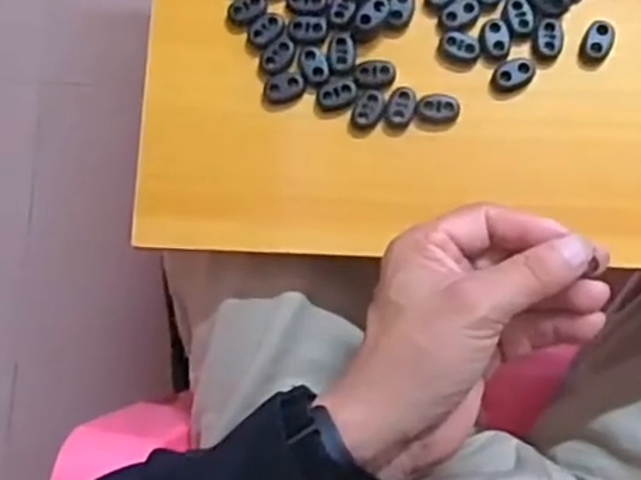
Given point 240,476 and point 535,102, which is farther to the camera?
point 535,102

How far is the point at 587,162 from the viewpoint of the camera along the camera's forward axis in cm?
40.9

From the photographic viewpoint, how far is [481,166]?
16.25 inches

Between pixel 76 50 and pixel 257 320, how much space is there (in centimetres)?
62.8

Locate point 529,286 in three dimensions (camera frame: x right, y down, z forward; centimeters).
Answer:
(8.8, 2.0, 33.5)

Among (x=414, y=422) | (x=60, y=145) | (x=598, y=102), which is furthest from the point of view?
(x=60, y=145)

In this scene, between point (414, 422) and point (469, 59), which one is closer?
point (414, 422)

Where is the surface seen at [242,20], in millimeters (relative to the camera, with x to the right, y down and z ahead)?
(-41, -116, 427)

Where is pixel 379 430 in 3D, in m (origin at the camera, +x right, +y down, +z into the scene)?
(0.024, 0.078, 0.329)

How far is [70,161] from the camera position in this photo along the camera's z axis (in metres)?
0.950

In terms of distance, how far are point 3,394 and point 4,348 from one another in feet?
0.172

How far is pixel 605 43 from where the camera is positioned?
406mm

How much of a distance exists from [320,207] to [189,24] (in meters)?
0.118

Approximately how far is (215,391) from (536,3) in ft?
0.882

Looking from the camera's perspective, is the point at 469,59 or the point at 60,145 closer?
the point at 469,59

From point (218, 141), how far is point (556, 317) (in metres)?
0.191

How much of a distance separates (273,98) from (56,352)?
0.627m

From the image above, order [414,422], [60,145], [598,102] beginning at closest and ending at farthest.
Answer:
1. [414,422]
2. [598,102]
3. [60,145]

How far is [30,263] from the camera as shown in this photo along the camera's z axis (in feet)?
3.050

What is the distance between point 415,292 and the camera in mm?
343

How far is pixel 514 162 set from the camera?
41.1 cm

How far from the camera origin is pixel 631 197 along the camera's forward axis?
40.7 cm

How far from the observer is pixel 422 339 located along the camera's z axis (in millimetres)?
329
